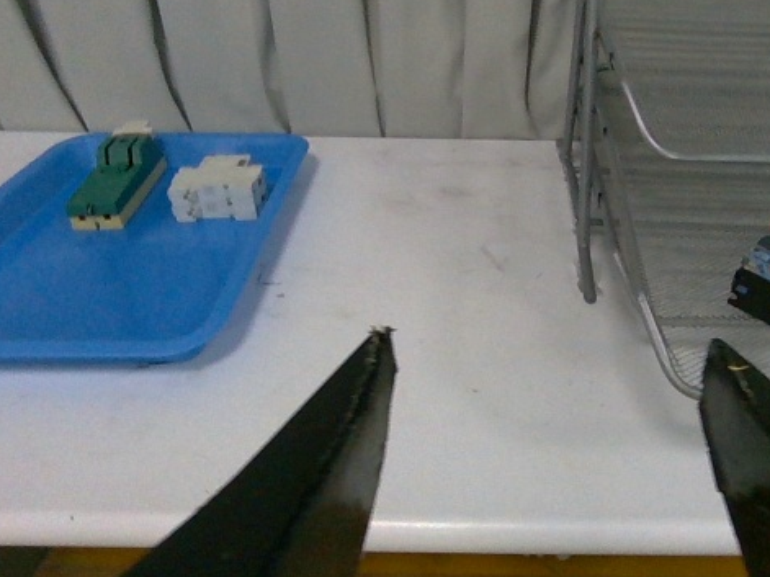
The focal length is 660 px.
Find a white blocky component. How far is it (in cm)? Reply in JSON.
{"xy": [218, 190], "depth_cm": 59.3}
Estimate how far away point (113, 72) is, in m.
0.699
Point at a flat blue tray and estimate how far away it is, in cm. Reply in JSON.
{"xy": [54, 286], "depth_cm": 52.0}
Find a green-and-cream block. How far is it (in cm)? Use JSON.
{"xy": [115, 182], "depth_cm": 60.6}
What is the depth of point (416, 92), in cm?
70.4
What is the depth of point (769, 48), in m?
0.664
